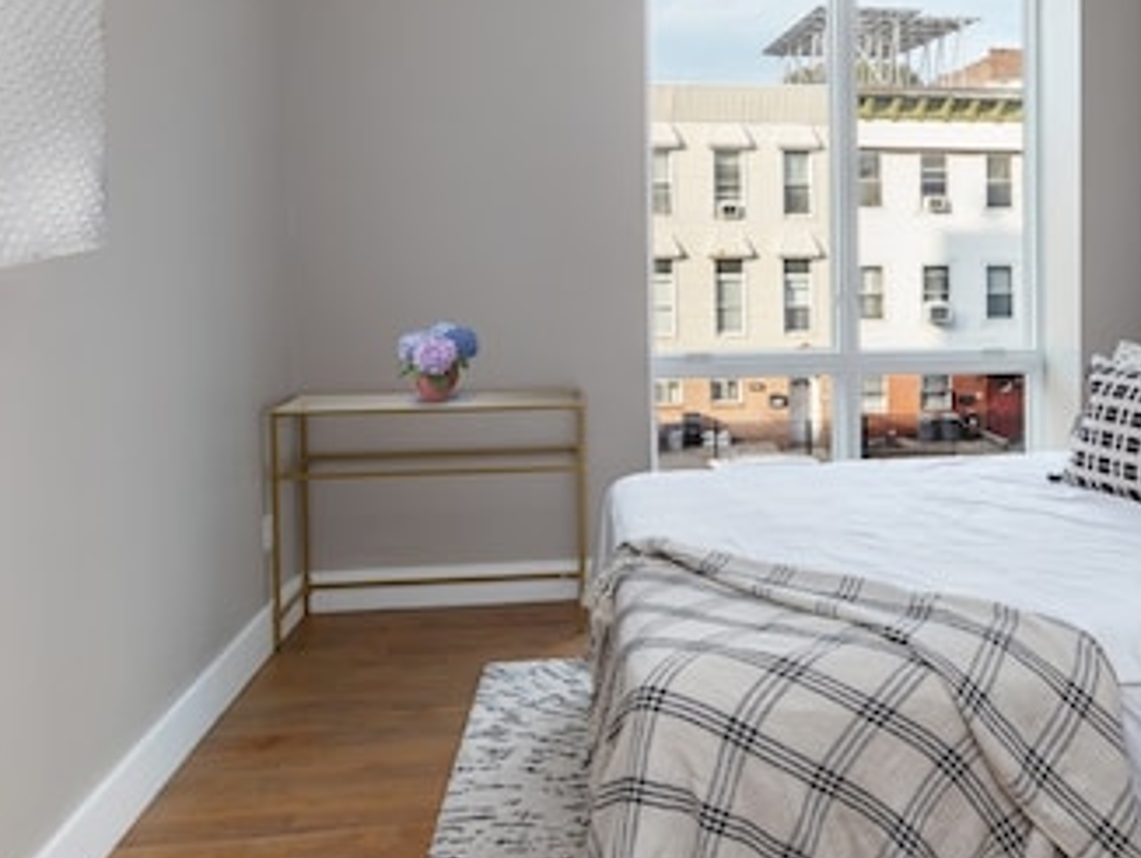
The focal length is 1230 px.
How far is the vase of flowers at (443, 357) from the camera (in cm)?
390.8
